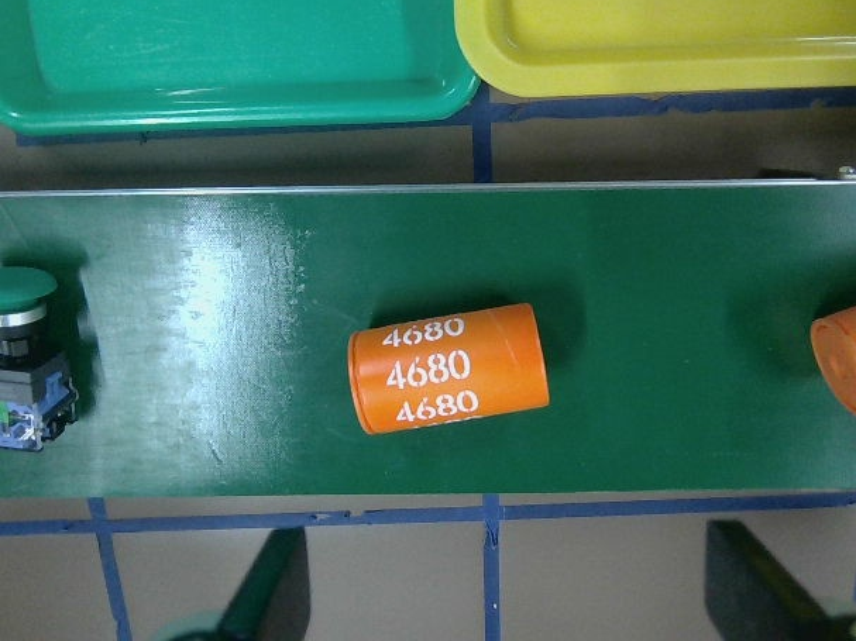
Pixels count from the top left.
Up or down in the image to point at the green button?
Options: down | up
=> up
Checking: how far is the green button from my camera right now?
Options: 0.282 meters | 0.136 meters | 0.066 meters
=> 0.282 meters
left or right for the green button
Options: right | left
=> left
